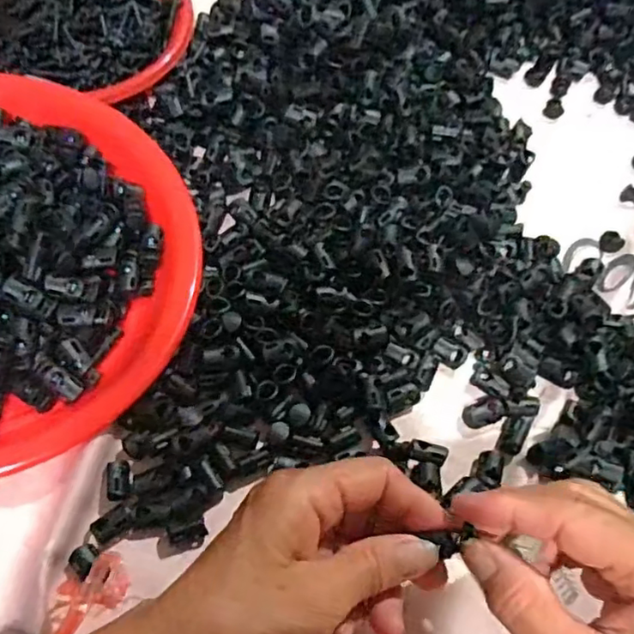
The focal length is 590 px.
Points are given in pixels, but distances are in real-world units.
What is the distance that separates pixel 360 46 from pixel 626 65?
209 mm

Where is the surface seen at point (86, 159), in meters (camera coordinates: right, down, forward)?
(-0.140, -0.089, 0.359)

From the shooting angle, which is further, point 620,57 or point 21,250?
point 620,57

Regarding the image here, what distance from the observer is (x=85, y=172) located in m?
0.350

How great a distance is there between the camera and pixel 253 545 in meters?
0.218

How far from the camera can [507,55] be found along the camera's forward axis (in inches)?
19.18

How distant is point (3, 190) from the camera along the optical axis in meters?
0.314

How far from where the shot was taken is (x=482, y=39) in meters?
0.482

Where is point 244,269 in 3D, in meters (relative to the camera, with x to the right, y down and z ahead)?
(-0.045, -0.023, 0.347)

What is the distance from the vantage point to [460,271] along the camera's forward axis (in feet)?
1.212

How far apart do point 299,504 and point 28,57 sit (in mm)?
346

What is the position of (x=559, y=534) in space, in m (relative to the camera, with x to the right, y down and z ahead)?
(0.091, 0.086, 0.228)

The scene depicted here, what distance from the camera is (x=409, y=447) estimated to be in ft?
1.034

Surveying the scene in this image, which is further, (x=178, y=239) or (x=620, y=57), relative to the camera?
(x=620, y=57)

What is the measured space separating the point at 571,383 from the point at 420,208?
0.443 feet

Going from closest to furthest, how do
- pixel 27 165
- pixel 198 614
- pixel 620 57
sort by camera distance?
1. pixel 198 614
2. pixel 27 165
3. pixel 620 57

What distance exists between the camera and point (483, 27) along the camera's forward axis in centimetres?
48.6

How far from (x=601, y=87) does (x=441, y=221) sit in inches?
7.62

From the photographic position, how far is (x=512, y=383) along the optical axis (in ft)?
1.150

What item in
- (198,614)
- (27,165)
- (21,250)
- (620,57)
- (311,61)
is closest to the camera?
(198,614)

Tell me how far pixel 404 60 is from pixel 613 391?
0.244 metres

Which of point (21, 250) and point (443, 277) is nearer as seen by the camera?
point (21, 250)

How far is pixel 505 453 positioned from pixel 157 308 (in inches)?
8.15
